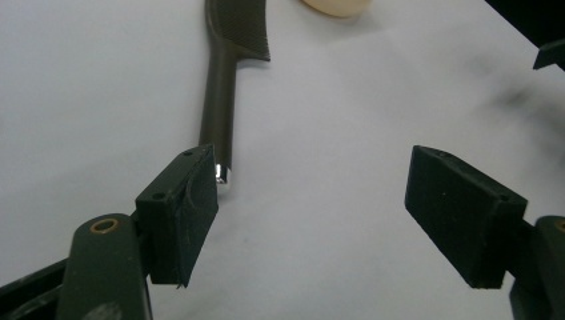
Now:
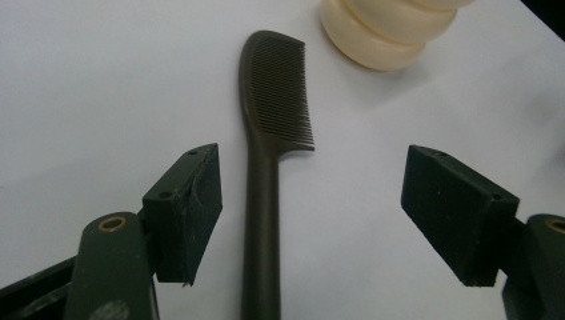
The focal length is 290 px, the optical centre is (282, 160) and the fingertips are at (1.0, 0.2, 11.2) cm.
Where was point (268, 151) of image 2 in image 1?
[227, 56]
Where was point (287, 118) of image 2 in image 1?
[246, 29]
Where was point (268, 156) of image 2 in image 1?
[227, 60]
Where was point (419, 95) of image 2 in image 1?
[371, 40]
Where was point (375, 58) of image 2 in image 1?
[328, 0]
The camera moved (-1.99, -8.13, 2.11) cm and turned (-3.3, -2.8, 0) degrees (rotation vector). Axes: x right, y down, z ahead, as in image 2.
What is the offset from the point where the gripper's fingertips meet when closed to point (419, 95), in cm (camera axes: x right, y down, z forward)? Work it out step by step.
In image 1: (371, 40)
Lens distortion: small
Without the rotation = (371, 40) rotated by (3.3, 2.8, 0) degrees = (389, 18)
Shift in y = 18 - 95 = -77 px
Pixels from centre = 18 - 160 = -142 px
Depth = (focal length * move down - pixels from centre * move ahead) / shift = (290 * (-8.13) - (-142) * 2.11) / (-77) = (-2357.7 - (-299.62)) / (-77) = -2058.08 / (-77) = 26.7 cm
Right of the camera = (x - centre x) * depth / focal length = (419 - 282) * 26.7 / 290 = 12.6 cm
Down from the camera = (y - centre y) * depth / focal length = (95 - 160) * 26.7 / 290 = -6.0 cm
Offset = (right, down, depth) - fingertips = (12.6, -6.0, 26.7) - (1.0, 0.2, 11.2) = (11.6, -6.2, 15.5) cm
Is that point where the fingertips would close? no
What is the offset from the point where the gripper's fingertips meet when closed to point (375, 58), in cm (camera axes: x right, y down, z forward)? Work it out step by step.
In image 1: (328, 0)
Lens distortion: small
Without the rotation = (328, 0) rotated by (3.3, 2.8, 0) degrees = (345, -24)
Shift in y = -24 - 58 = -82 px
Pixels from centre = -24 - 160 = -184 px
Depth = (focal length * move down - pixels from centre * move ahead) / shift = (290 * (-8.13) - (-184) * 2.11) / (-82) = (-2357.7 - (-388.24)) / (-82) = -1969.46 / (-82) = 24.0 cm
Right of the camera = (x - centre x) * depth / focal length = (375 - 282) * 24.0 / 290 = 7.7 cm
Down from the camera = (y - centre y) * depth / focal length = (58 - 160) * 24.0 / 290 = -8.4 cm
Offset = (right, down, depth) - fingertips = (7.7, -8.4, 24.0) - (1.0, 0.2, 11.2) = (6.7, -8.6, 12.8) cm
Is that point where the fingertips would close? no
